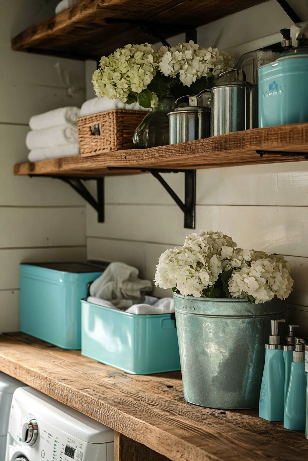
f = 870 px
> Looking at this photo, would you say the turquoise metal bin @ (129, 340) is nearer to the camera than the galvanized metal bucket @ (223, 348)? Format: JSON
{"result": false}
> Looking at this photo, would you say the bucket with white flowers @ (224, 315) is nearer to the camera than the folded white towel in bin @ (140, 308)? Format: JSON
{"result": true}
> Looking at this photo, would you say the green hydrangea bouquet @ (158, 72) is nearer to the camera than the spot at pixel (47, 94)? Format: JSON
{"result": true}
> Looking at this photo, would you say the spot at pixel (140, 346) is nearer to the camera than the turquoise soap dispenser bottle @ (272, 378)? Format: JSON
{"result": false}
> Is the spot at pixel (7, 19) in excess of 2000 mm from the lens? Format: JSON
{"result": true}
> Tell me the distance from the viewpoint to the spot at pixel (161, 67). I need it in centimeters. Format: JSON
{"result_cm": 200.7}
